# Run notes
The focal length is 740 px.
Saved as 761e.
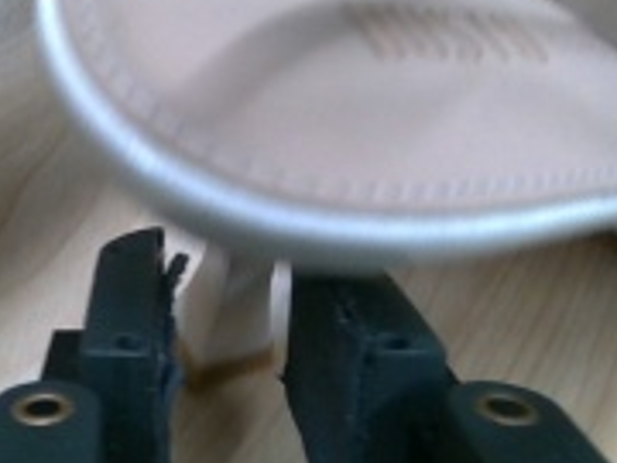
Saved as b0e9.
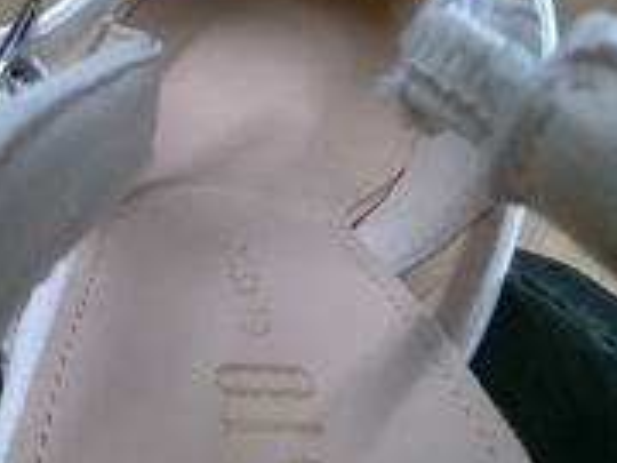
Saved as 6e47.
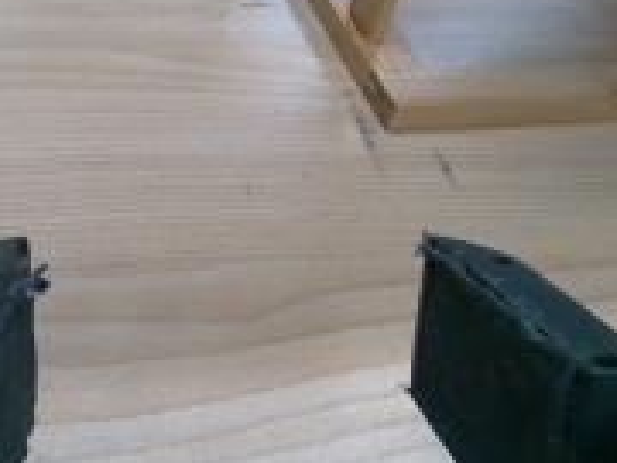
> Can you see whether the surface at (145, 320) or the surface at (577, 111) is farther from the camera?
the surface at (577, 111)
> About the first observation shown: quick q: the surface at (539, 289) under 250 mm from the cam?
yes
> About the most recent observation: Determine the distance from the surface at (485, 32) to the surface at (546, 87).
roughly 38 mm
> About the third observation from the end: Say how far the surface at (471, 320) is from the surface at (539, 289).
roughly 16 mm
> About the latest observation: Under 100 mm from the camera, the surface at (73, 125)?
no
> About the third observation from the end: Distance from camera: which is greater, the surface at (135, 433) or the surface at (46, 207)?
the surface at (46, 207)
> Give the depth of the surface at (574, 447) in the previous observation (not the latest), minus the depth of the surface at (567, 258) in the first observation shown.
-67 mm
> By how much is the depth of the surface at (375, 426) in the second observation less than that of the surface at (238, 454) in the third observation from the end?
50 mm
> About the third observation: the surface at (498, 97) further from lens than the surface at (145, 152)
yes
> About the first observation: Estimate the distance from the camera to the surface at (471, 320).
roughly 138 mm
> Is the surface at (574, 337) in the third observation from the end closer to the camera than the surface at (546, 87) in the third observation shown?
yes
